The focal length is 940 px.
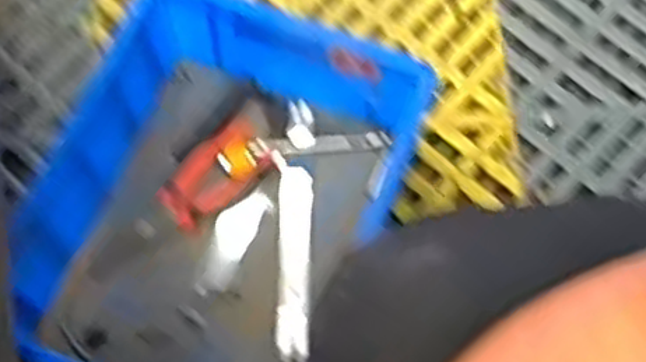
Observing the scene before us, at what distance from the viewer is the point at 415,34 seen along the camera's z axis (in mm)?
936

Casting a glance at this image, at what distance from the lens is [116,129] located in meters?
0.813

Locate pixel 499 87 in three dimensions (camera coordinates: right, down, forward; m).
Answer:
(0.171, -0.090, 0.912)

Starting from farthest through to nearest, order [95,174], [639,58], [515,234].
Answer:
[639,58] → [95,174] → [515,234]

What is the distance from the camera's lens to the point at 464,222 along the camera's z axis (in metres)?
0.481

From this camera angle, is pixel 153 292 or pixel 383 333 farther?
pixel 153 292

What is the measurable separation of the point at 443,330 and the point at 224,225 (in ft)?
1.300

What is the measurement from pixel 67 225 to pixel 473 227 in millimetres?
420

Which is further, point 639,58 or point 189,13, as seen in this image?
point 639,58

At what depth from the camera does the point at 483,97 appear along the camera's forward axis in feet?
2.978

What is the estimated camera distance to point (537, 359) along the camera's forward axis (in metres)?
0.389

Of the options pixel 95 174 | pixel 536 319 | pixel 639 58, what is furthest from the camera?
pixel 639 58

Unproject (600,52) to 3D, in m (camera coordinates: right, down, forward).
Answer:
(0.273, -0.127, 0.930)

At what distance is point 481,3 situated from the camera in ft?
3.105

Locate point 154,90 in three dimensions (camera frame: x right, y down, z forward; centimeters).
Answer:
(-14.8, -8.0, 83.5)

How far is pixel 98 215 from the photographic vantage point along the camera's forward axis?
2.627 feet

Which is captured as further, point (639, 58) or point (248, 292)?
point (639, 58)

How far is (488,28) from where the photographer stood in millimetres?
935

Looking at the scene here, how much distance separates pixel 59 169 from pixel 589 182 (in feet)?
1.567

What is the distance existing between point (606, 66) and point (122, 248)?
493 millimetres

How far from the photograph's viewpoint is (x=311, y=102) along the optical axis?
0.872 m

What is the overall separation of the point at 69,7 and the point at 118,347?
1.141ft
